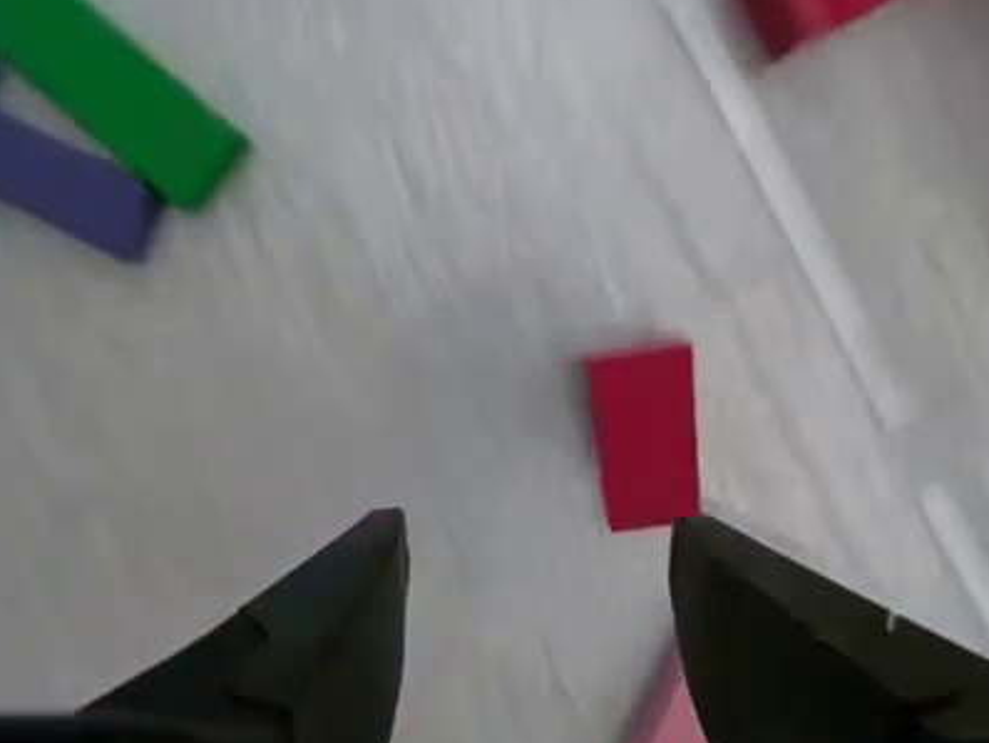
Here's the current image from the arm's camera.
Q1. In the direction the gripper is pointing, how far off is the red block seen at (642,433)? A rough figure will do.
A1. 0.14 meters

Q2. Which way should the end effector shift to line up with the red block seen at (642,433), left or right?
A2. right

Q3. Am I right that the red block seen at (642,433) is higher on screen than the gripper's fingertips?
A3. yes

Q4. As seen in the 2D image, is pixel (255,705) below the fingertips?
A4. yes

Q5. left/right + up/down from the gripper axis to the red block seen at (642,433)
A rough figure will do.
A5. right: 0.04 meters and down: 0.04 meters

